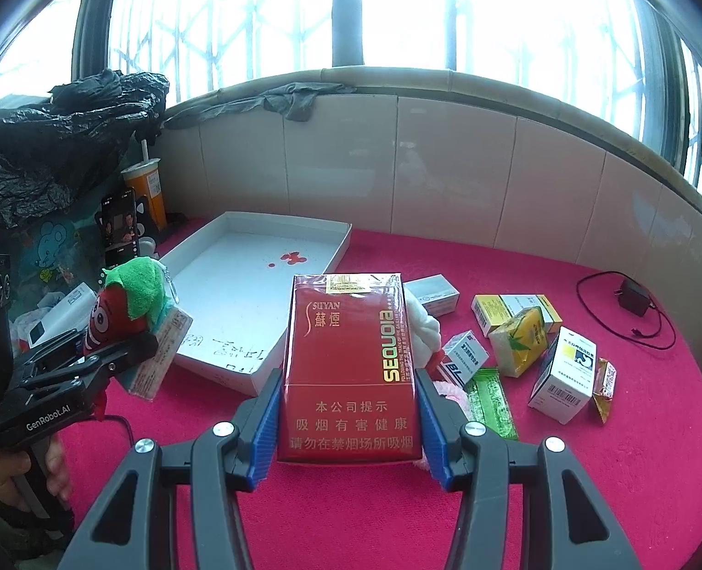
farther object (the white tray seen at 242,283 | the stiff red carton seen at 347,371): the white tray
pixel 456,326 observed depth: 0.317 m
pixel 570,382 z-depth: 0.184 m
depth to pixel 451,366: 0.226 m
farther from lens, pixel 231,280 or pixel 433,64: pixel 433,64
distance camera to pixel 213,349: 0.282 m
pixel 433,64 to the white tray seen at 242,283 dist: 0.600 m
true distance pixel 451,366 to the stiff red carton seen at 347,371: 0.154 m
